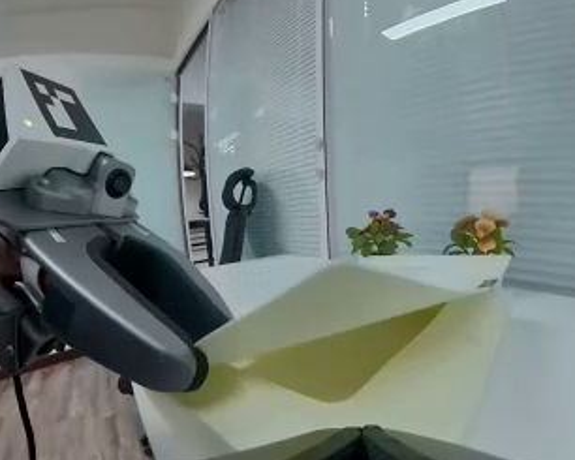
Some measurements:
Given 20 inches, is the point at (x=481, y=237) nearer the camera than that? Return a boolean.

True

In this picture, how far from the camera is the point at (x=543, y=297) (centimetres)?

Roughly 34.6 centimetres

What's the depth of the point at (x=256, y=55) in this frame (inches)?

Roughly 50.2 inches

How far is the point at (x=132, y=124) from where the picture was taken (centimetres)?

Roughly 240.1 centimetres

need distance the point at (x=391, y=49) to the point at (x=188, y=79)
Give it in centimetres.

Roughly 223.2 centimetres

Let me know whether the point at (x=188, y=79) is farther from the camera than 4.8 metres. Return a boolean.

False

